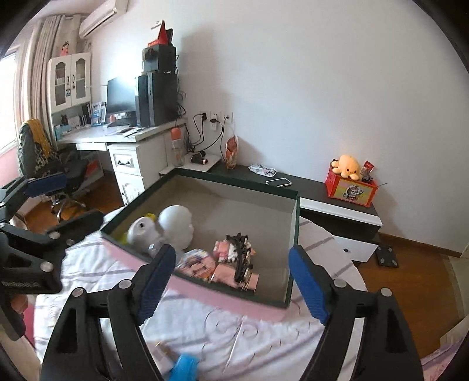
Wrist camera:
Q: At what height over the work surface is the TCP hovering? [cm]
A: Around 12.0 centimetres
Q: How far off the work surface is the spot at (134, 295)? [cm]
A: Around 15.4 centimetres
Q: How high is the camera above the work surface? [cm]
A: Around 22.5 centimetres
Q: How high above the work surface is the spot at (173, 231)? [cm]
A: Around 4.2 centimetres
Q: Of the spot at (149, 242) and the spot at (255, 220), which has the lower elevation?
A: The spot at (255, 220)
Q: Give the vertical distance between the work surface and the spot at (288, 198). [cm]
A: Around 3.3 centimetres
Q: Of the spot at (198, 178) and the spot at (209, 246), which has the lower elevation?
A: The spot at (209, 246)
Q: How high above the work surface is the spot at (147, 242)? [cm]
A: Around 3.7 centimetres
